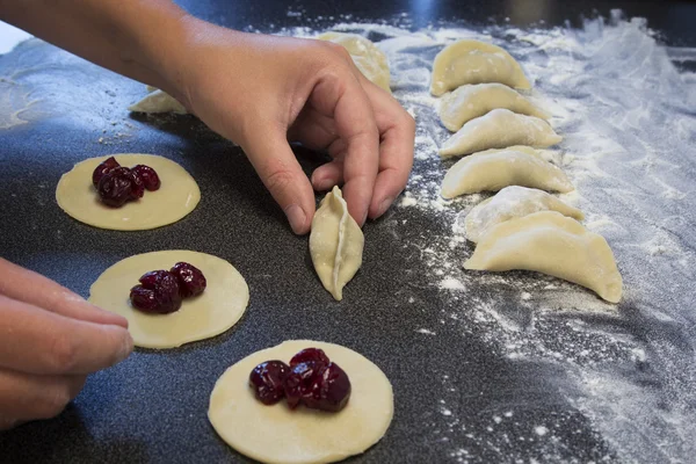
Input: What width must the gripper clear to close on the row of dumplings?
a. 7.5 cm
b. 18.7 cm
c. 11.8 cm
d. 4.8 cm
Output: a
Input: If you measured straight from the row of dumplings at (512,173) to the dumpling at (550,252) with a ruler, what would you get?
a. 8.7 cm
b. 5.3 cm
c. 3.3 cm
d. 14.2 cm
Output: a
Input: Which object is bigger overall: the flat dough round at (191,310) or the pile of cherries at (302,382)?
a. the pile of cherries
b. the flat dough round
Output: b
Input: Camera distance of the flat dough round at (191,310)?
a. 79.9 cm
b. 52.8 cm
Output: b
